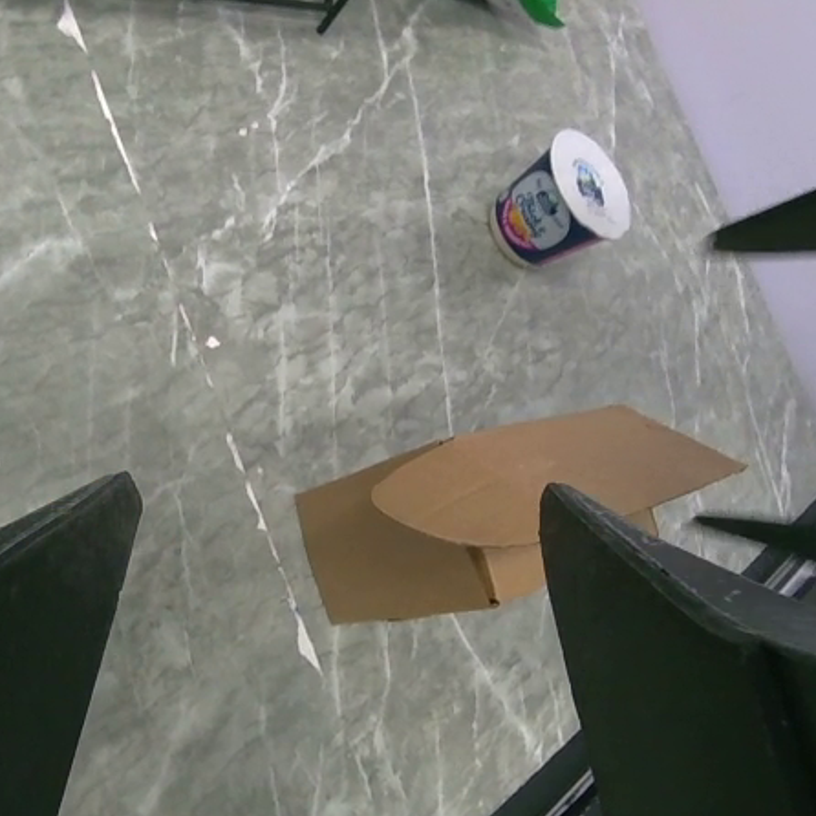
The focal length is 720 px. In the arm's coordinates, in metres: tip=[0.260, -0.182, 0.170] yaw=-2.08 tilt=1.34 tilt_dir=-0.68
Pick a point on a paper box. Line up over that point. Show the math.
Paper box: at (429, 529)
Going straight down, the gripper lands at: (109, 590)
Gap right in the image ≈ 0.057 m
Gap up in the image ≈ 0.009 m
Image right, in the arm's axes = (cos(yaw), sin(yaw)) = (cos(-2.08), sin(-2.08)) = (-0.487, -0.873)
Image up, in the arm's axes = (-sin(yaw), cos(yaw)) = (0.873, -0.487)
Move = gap right × image right + gap up × image up = 0.057 × (-0.487, -0.873) + 0.009 × (0.873, -0.487) = (-0.020, -0.054) m
Target = tip + move = (0.260, -0.182) + (-0.020, -0.054) = (0.240, -0.236) m
Distance to move = √((-0.020)² + (-0.054)²) = 0.058 m
Lined up to begin with (within 0.02 m)? 0.058 ≥ 0.02, so no
